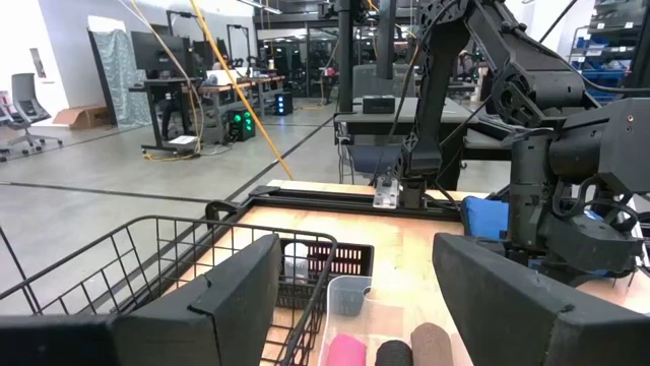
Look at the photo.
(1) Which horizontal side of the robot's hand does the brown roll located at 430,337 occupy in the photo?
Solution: right
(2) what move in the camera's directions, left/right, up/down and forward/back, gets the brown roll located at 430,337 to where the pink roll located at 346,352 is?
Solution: 8.5 cm left / 1.2 cm down / 0.7 cm back
